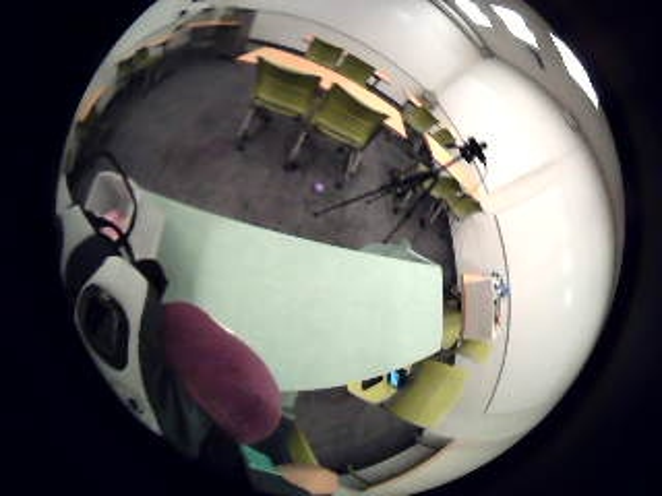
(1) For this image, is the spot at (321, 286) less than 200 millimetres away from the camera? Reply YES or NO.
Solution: NO
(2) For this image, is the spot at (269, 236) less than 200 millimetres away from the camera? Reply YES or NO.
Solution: NO
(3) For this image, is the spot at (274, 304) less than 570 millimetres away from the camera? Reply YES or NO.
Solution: YES
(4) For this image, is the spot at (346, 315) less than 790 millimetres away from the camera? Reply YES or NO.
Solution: YES
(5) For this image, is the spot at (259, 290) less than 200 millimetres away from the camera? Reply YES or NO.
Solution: NO
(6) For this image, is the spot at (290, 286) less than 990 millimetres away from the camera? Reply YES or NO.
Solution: YES
